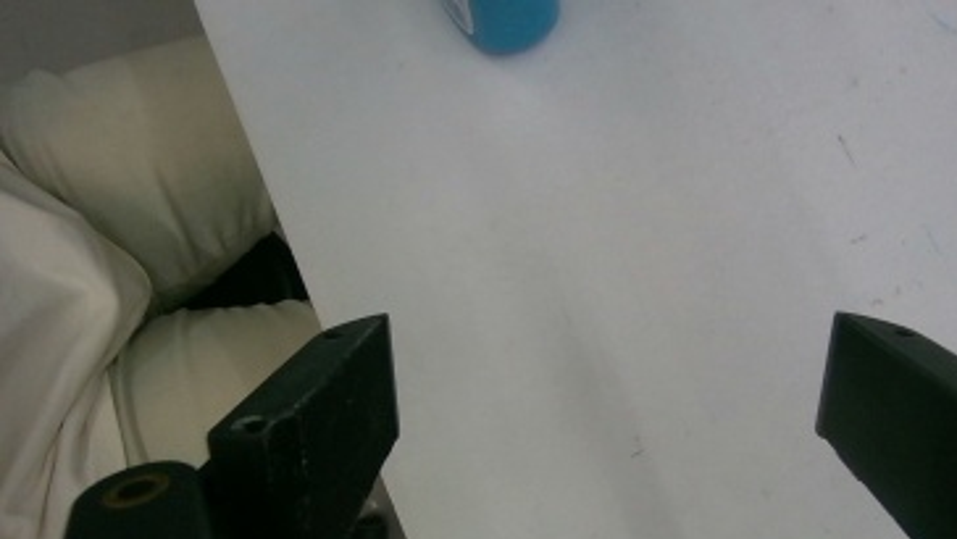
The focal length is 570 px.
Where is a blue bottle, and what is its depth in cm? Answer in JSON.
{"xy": [516, 32], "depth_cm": 24.2}
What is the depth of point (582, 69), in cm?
25.6
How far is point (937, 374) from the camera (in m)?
0.075
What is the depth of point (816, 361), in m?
0.237
